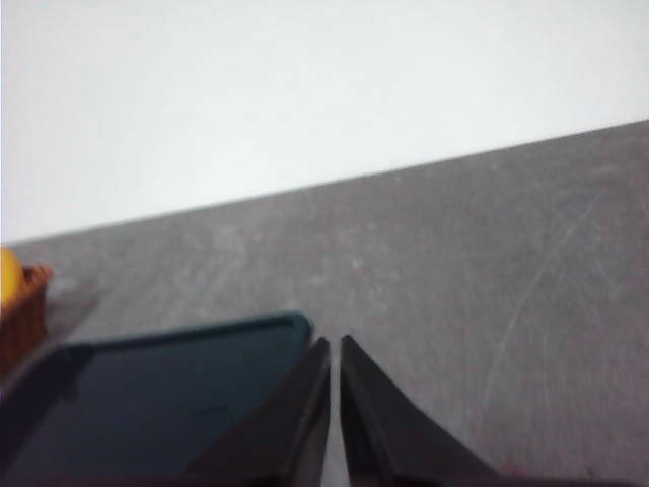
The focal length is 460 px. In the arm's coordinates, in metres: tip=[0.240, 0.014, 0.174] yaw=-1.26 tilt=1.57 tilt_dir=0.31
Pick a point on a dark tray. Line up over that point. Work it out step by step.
Dark tray: pixel (152, 397)
Where the gripper would land: below the image
Error right in the image ≈ -0.184 m
Error up in the image ≈ 0.190 m
Image right, in the arm's axes = (cos(yaw), sin(yaw)) = (cos(-1.26), sin(-1.26)) = (0.306, -0.952)
Image up, in the arm's axes = (-sin(yaw), cos(yaw)) = (0.952, 0.306)
Move = error right · image right + error up · image up = -0.184 · (0.306, -0.952) + 0.190 · (0.952, 0.306) = (0.125, 0.233) m
Goal = tip + move = (0.240, 0.014) + (0.125, 0.233) = (0.365, 0.247) m
Distance to move = √(0.125² + 0.233²) = 0.264 m
Already lined up (within 0.02 m)? 0.264 ≥ 0.02, so no
